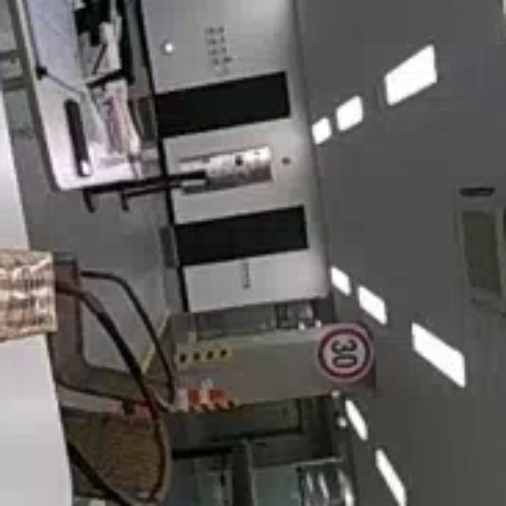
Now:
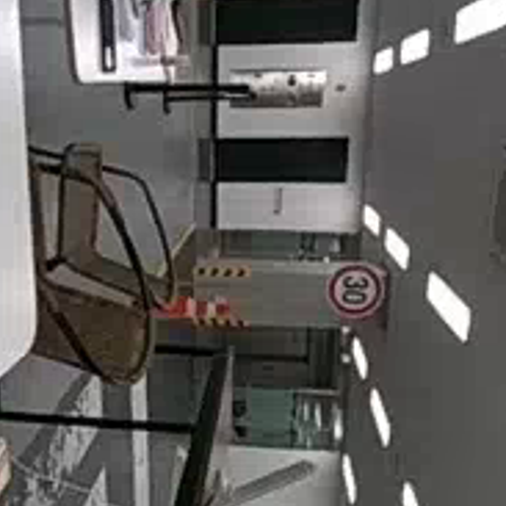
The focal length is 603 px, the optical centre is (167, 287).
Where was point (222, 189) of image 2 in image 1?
[189, 272]
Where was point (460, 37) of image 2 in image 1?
[392, 99]
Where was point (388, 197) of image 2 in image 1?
[352, 256]
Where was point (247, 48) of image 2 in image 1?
[190, 137]
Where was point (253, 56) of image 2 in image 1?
[197, 144]
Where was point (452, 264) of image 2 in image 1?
[433, 312]
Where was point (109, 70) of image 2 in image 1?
[85, 174]
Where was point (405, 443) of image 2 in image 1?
[420, 500]
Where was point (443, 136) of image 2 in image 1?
[396, 191]
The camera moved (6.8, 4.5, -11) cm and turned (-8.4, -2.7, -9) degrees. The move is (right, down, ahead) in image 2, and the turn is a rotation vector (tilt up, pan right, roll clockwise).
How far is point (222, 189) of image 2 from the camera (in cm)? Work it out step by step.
Same point in image 1: (189, 272)
Lens distortion: small
With the camera's turn undone = (189, 272) rotated by (8.4, 2.7, 9) degrees = (227, 189)
Disparity in x = 227 - 222 = 5 px, too small to triangulate
Estimated depth ~ 1051.7 cm
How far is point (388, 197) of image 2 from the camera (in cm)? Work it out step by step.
Same point in image 1: (352, 256)
Lens distortion: small
With the camera's turn undone = (352, 256) rotated by (8.4, 2.7, 9) degrees = (396, 198)
Disparity in x = 396 - 388 = 8 px, too small to triangulate
Estimated depth ~ 815.2 cm
